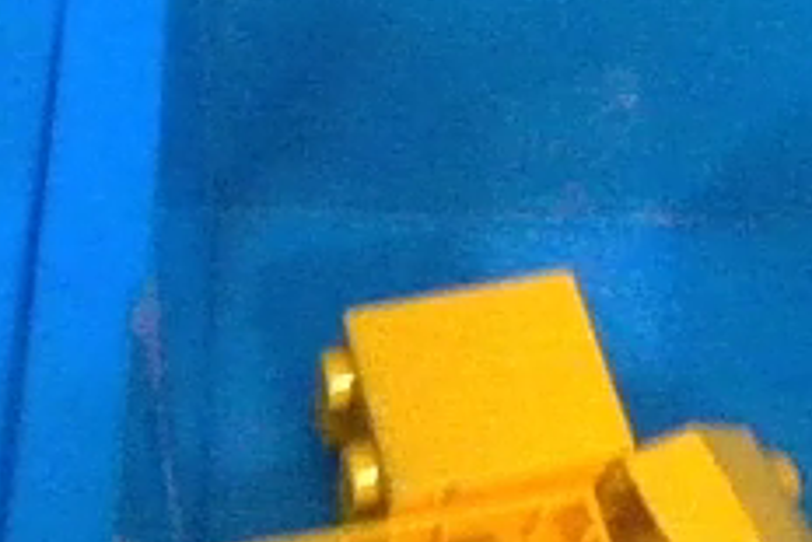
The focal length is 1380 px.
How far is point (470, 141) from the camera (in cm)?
24.0
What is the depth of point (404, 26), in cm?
21.6
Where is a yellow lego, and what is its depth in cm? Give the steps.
Position in the image: (456, 393)
Endpoints: (318, 424), (607, 371)
Apparent size = sqrt((607 - 318)^2 + (424 - 371)^2) = 294 px
True size ≈ 4.7 cm
Depth = focal length * true size / apparent size = 1380 * 4.7 / 294 = 22.1 cm
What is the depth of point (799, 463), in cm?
23.9
